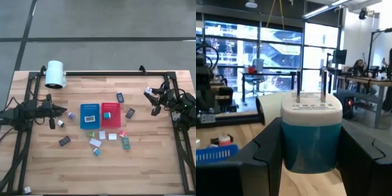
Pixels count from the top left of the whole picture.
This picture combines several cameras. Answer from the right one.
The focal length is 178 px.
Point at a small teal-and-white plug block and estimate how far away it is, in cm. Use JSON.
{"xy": [311, 130], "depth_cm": 8.4}
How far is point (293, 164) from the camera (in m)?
0.090
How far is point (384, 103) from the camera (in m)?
3.360
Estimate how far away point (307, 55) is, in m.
4.851
